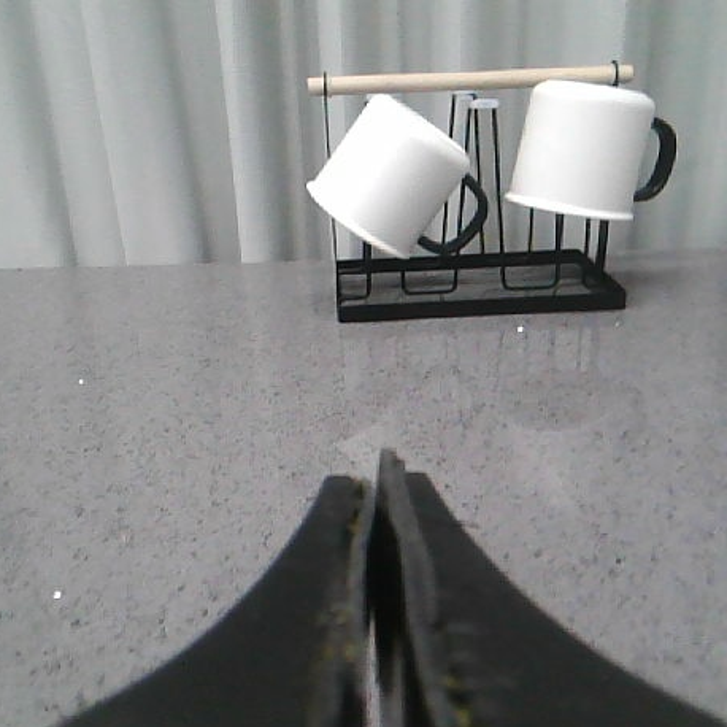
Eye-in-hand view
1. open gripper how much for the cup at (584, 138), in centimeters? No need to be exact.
9
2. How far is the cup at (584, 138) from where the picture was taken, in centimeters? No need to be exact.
53
